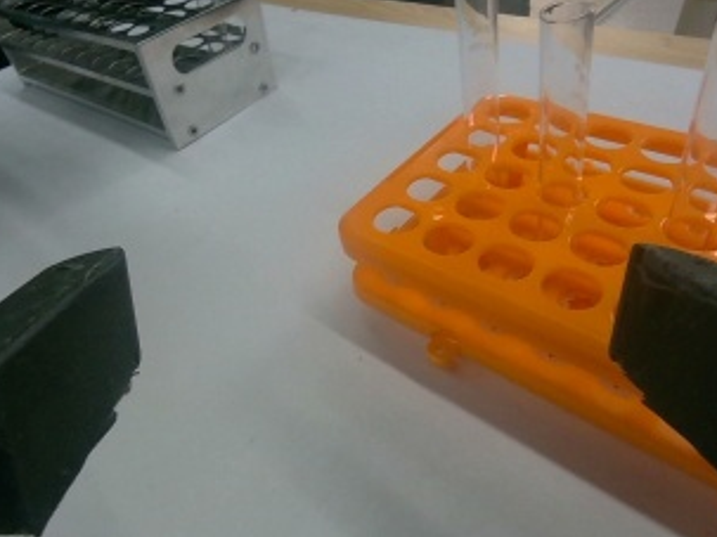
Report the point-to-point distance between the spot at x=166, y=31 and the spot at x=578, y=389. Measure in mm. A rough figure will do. 302 mm
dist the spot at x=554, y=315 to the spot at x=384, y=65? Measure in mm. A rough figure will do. 309 mm
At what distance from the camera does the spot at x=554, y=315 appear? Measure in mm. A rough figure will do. 157 mm
